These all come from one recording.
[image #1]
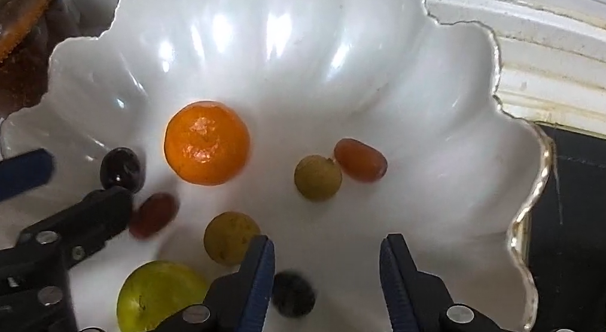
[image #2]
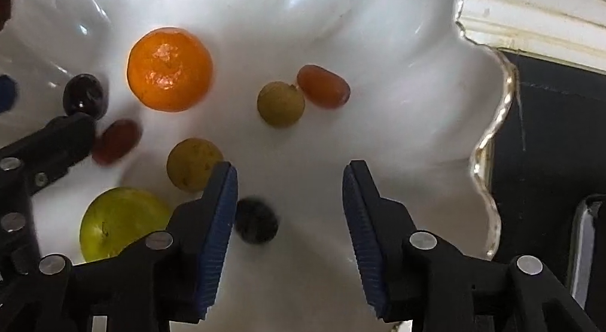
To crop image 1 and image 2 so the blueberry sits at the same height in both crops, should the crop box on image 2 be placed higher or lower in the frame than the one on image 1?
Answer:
higher
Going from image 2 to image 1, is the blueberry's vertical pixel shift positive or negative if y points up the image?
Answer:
negative
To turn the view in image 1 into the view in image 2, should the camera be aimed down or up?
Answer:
down
